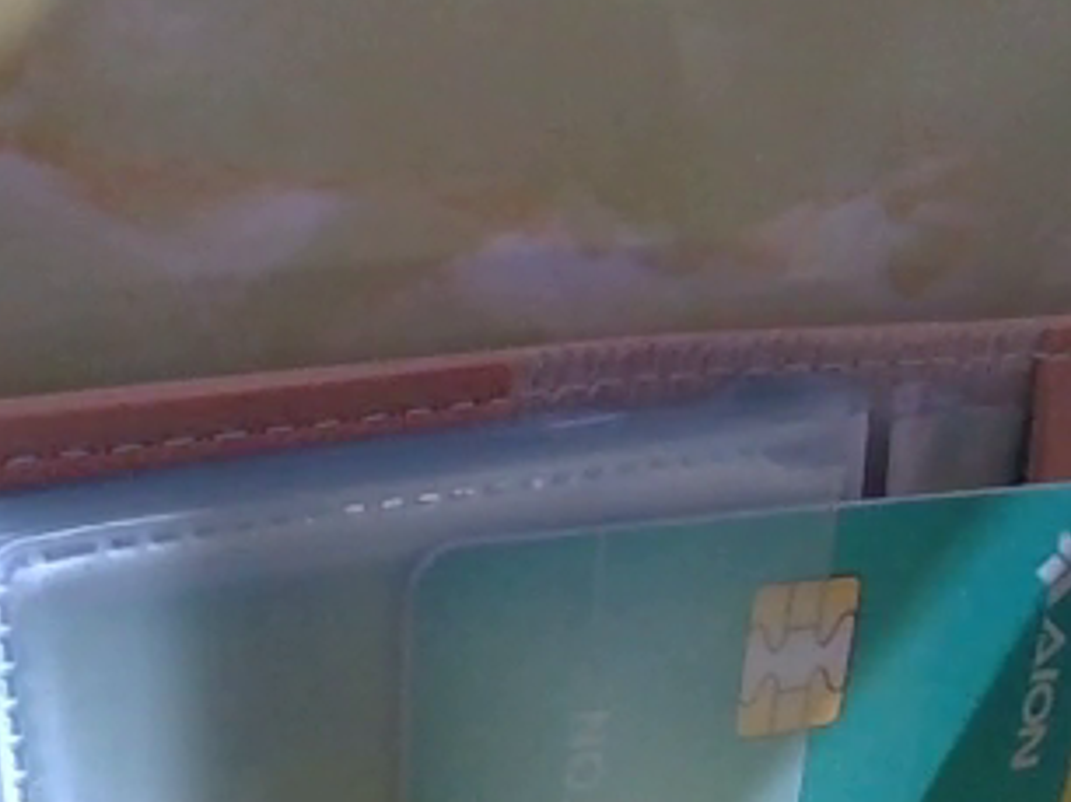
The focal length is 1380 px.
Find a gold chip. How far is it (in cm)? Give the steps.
Location: (799, 656)
Endpoints: (786, 732), (807, 583)
Size in pixels = sqrt((807 - 786)**2 + (732 - 583)**2) = 150 px
Actual size ~ 1.0 cm
Distance from the camera = focal length * actual size / size in pixels = 1380 * 1.0 / 150 = 9.2 cm
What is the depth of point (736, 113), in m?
0.092
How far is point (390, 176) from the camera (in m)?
0.084
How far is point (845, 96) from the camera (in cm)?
9.4
